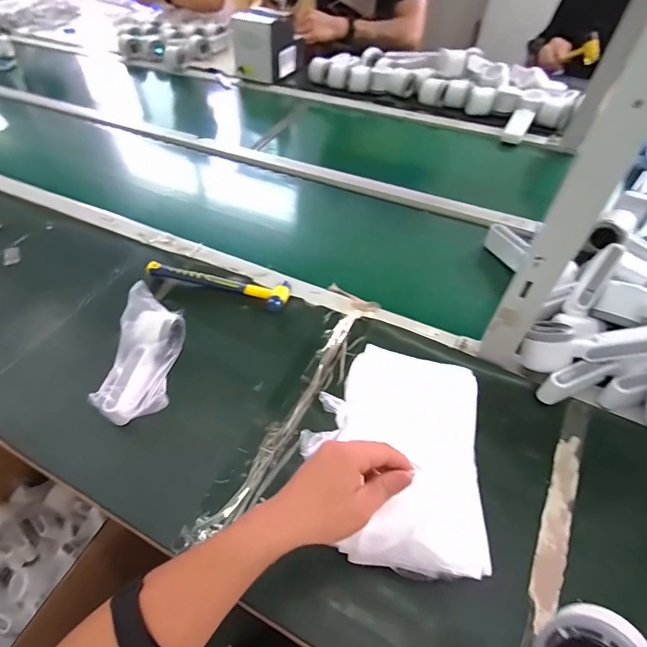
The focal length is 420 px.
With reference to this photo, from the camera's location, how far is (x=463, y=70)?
45.91 inches

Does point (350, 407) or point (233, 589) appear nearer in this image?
point (233, 589)

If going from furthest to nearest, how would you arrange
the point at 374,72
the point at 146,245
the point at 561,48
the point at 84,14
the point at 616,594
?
the point at 84,14 → the point at 561,48 → the point at 374,72 → the point at 146,245 → the point at 616,594

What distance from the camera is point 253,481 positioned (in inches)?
18.84

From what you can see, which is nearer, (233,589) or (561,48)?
(233,589)

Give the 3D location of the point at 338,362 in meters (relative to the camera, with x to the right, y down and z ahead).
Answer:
(0.018, 0.057, 0.593)

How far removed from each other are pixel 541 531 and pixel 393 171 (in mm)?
1782

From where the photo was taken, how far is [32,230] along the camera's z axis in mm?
782

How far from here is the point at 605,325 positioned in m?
0.601

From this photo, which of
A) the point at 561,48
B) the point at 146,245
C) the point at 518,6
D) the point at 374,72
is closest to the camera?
the point at 146,245

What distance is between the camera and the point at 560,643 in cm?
25.8

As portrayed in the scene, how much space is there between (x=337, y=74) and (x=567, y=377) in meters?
1.026

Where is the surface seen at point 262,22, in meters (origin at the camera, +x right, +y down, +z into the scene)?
(-0.168, -0.774, 1.165)

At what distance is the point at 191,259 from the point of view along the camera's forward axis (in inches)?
29.20

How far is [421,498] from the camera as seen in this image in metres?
0.442

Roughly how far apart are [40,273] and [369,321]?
0.565 metres

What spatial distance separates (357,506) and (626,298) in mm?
484

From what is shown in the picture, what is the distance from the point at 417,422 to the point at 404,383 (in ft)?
0.160

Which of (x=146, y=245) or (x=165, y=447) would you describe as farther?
(x=146, y=245)

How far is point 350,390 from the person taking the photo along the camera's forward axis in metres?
0.515

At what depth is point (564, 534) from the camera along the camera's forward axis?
18.17 inches

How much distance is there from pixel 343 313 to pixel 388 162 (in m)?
1.516

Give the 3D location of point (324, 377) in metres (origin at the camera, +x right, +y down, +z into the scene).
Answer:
(-0.002, 0.076, 0.579)
